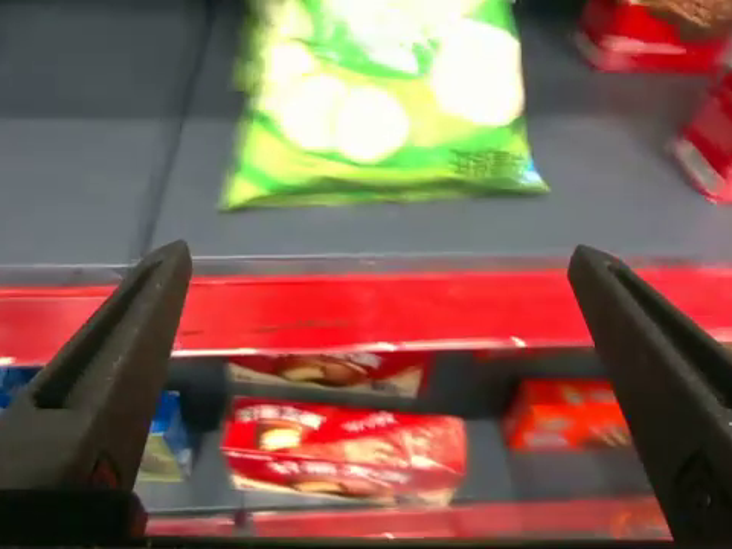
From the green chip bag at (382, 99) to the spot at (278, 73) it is 5 centimetres.
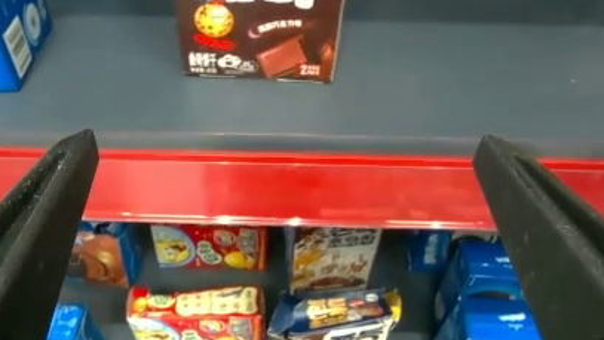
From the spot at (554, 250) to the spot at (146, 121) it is 21 centimetres.
